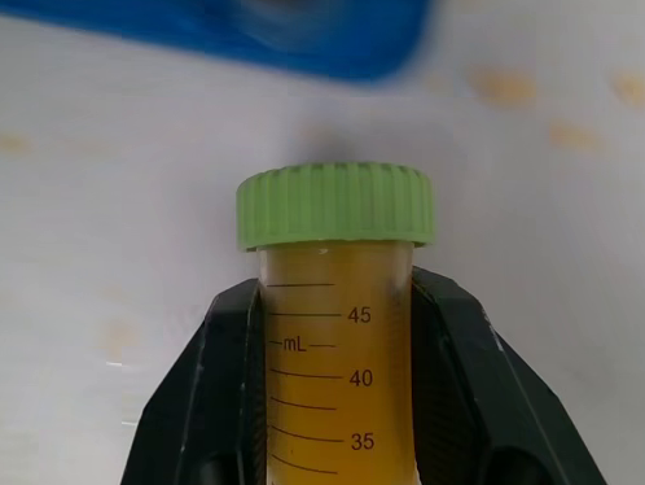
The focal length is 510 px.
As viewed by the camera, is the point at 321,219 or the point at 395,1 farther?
the point at 395,1

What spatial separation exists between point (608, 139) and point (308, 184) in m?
0.086

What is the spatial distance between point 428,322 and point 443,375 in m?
0.011

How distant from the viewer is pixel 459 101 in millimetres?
128

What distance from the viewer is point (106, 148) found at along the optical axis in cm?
12.7

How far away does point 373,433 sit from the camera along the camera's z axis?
83 millimetres

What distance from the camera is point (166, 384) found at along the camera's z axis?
6.7 centimetres

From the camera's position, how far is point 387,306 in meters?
0.086

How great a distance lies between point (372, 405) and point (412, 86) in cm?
8.0

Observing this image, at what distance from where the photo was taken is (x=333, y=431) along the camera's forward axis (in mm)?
83

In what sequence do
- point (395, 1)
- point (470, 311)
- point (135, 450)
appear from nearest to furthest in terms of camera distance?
point (135, 450) → point (470, 311) → point (395, 1)

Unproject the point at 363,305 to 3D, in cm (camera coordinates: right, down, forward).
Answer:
(0.6, 1.0, 8.4)

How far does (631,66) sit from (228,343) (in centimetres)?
12.0

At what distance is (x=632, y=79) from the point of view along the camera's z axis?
5.13 inches

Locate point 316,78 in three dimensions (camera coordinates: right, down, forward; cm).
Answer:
(-0.2, -4.1, 12.9)

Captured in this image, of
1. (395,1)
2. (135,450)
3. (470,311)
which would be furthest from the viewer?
(395,1)

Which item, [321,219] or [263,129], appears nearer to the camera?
[321,219]

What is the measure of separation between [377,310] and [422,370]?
12 millimetres

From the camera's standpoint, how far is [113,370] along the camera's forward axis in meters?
0.122

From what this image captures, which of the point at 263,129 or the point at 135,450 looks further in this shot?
the point at 263,129

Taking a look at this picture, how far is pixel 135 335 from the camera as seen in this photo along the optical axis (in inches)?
4.81

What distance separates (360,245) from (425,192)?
16 mm

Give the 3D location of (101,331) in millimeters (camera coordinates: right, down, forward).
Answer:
(-54, 22, 123)
